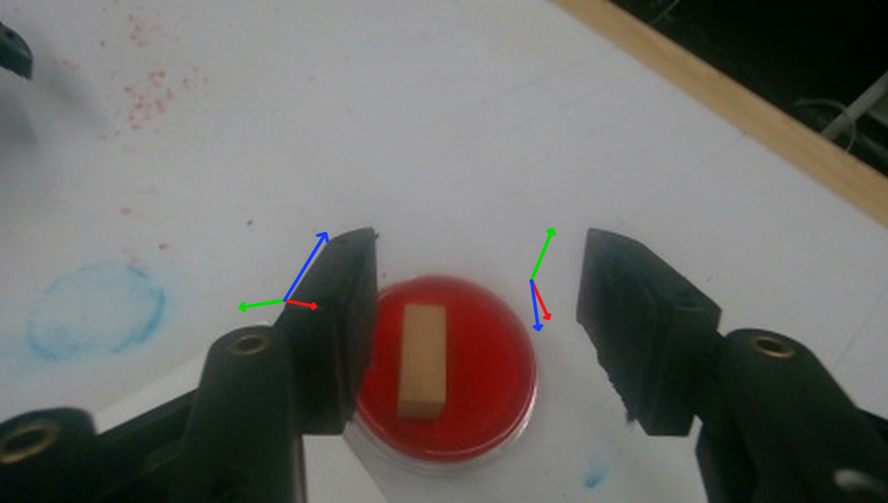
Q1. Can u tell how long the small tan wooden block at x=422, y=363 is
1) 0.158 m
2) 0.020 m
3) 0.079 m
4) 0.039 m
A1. 4)

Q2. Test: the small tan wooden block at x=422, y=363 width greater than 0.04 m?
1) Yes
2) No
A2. 2)

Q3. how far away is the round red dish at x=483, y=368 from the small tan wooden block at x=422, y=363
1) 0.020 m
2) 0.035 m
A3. 2)

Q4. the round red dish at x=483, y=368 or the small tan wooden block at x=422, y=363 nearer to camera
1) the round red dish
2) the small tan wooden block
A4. 2)

